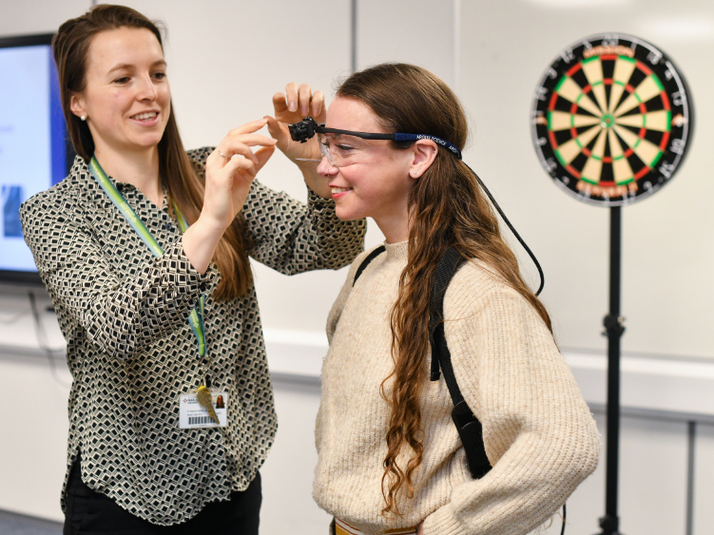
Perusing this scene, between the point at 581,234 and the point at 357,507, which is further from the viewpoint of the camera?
the point at 581,234

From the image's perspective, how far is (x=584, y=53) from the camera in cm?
200

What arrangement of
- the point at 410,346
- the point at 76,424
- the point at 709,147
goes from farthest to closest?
the point at 709,147 → the point at 76,424 → the point at 410,346

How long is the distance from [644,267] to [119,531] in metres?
1.74

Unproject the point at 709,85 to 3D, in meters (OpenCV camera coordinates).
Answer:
(1.07, -0.55, 2.22)

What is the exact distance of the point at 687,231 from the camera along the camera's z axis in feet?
7.43

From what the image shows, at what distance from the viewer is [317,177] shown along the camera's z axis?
4.91 feet

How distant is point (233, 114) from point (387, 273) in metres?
1.91

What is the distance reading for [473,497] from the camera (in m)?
1.02

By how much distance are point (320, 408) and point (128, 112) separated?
27.5 inches

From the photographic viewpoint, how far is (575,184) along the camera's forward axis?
2057 mm

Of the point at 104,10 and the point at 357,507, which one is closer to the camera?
the point at 357,507

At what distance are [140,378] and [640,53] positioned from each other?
4.94 feet

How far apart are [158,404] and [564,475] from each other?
799 millimetres

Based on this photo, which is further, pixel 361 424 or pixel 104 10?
pixel 104 10

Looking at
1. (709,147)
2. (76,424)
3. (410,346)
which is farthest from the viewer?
(709,147)

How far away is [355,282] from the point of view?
141 cm

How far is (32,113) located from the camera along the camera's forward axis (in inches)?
128

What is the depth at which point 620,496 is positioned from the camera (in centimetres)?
240

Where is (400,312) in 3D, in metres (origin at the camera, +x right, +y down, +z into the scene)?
(0.07, 0.07, 1.15)

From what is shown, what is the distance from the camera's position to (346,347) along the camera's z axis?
1281 mm

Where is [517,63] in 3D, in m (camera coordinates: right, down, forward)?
(0.54, -0.68, 2.42)

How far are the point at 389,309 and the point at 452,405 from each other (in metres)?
0.20
